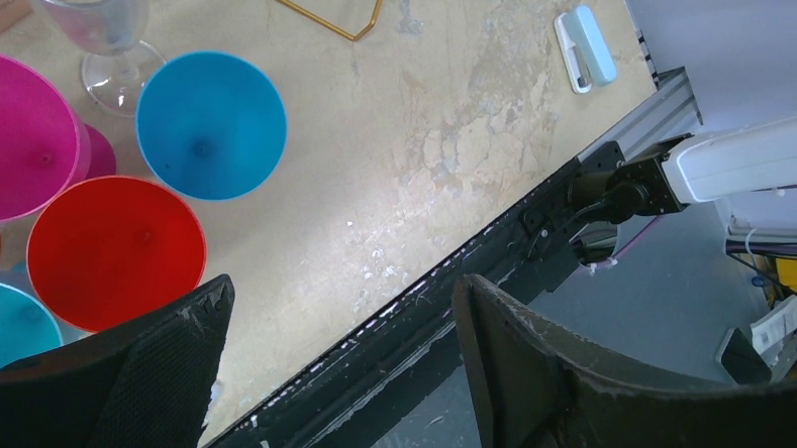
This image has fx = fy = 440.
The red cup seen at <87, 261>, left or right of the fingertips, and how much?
16.0cm to the left
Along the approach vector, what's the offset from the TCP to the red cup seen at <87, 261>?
6.6cm
